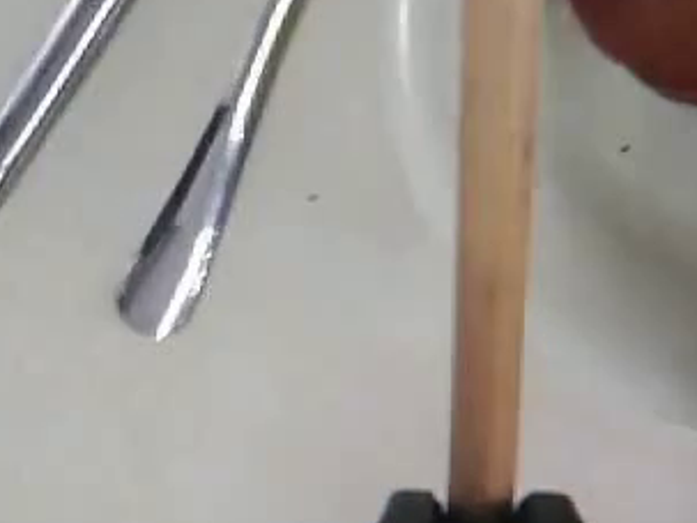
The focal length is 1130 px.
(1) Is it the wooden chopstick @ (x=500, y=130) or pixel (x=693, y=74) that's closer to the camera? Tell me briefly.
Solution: Between the wooden chopstick @ (x=500, y=130) and pixel (x=693, y=74), the lens is nearest to the wooden chopstick @ (x=500, y=130).
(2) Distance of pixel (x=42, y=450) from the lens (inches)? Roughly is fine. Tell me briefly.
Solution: The estimated depth of pixel (x=42, y=450) from the camera is 12 inches.
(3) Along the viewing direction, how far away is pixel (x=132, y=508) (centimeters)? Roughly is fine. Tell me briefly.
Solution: From where the picture was taken, pixel (x=132, y=508) is about 29 centimeters away.
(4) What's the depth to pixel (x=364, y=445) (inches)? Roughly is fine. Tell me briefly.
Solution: From where the picture was taken, pixel (x=364, y=445) is about 10 inches away.
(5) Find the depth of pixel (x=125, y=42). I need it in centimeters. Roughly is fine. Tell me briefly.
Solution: From the viewpoint of this photo, pixel (x=125, y=42) is 27 centimeters away.
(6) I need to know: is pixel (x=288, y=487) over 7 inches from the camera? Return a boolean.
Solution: true
